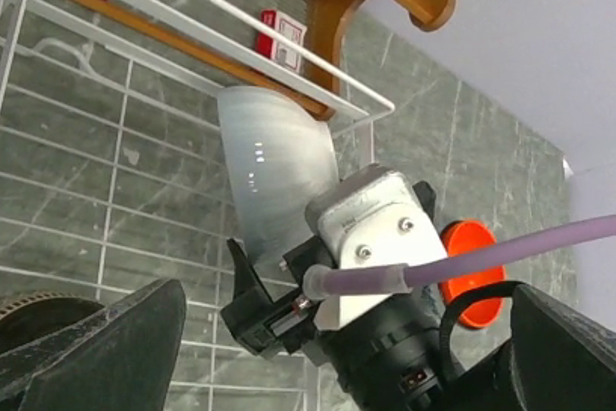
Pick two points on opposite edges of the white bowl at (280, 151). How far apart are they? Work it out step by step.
Real size ≈ 6.7 cm
Opposite edges: (230, 177), (333, 155)
Size in pixels = √((333 - 230)² + (177 - 155)²) = 105 px
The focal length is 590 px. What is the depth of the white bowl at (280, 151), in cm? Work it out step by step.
Depth = focal length × real size / size in pixels = 590 × 6.7 / 105 = 37.6 cm
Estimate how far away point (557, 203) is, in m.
0.993
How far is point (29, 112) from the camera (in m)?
0.389
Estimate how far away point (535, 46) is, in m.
0.750
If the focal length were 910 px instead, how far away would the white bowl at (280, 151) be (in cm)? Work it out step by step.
Depth = focal length × real size / size in pixels = 910 × 6.7 / 105 = 58.1 cm
